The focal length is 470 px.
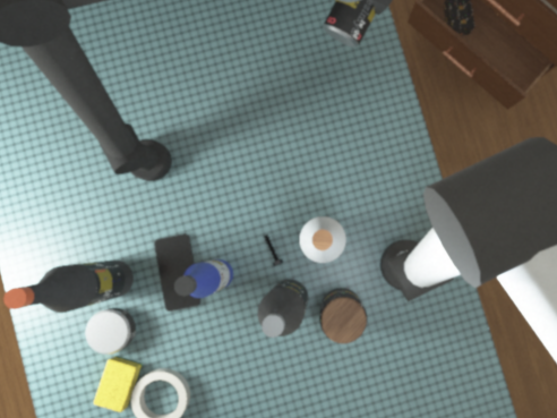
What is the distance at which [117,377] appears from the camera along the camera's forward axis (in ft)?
3.10

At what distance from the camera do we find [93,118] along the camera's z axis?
0.65 meters

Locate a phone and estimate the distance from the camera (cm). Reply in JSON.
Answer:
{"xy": [173, 267], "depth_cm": 97.3}

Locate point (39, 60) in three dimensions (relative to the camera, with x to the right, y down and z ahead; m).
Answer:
(-0.233, -0.147, 0.495)

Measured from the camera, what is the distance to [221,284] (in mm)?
869

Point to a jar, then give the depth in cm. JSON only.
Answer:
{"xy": [342, 315], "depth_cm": 80.1}

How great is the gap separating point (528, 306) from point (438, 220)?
0.09 metres

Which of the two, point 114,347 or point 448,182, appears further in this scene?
point 114,347

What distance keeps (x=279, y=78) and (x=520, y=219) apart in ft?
2.54

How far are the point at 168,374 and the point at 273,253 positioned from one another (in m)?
0.31

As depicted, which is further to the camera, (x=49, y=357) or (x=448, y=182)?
(x=49, y=357)

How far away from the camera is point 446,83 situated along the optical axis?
1.80 meters

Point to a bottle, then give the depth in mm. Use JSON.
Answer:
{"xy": [323, 239], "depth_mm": 655}

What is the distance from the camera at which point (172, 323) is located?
3.200ft

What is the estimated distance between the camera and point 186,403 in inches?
36.99

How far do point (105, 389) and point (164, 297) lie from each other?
0.20 m

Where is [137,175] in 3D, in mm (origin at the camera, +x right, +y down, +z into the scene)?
(-273, -68, 965)

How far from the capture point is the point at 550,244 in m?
0.29

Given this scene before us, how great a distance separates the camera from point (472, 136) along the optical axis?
5.832 feet
